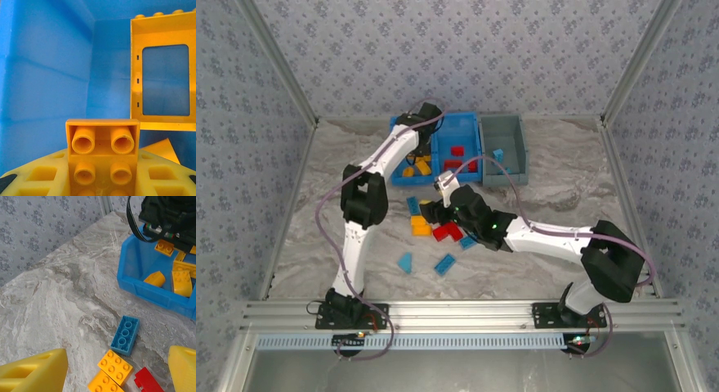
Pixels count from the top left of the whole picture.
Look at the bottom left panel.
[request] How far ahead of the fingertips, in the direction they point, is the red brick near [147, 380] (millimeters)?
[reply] 74 millimeters
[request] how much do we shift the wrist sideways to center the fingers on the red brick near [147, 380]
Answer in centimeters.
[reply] 4.3 centimeters to the right
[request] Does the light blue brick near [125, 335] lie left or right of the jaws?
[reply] right
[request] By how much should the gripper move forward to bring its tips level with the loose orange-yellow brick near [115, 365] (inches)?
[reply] 4.2 inches
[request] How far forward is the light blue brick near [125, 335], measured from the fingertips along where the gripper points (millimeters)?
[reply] 154 millimeters
